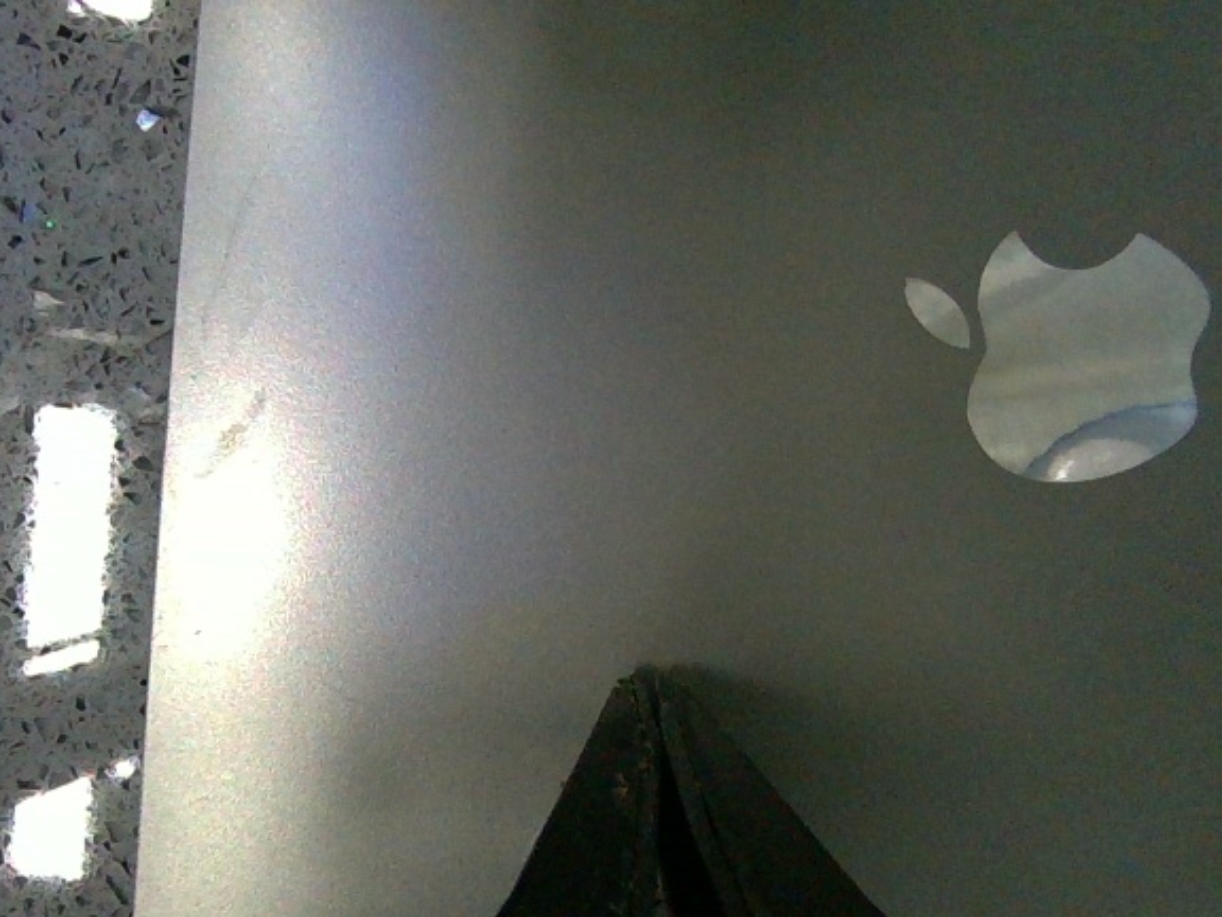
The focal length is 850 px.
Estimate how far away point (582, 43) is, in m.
0.099
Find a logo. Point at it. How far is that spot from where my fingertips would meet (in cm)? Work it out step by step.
Where the fingertips would meet: at (625, 709), depth: about 10.0 cm
Logo: at (1078, 361), depth: about 10.2 cm
Ahead = object depth - fingertip depth = 10.2 - 10.0 = 0.2 cm
Right of the fingertips: about 5.6 cm
Down from the fingertips: about -4.2 cm
Total distance = sqrt(ahead^2 + right^2 + down^2) = sqrt(0.2^2 + 5.6^2 + (-4.2)^2) = 7.0 cm
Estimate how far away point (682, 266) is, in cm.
10.0
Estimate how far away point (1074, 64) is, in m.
0.100
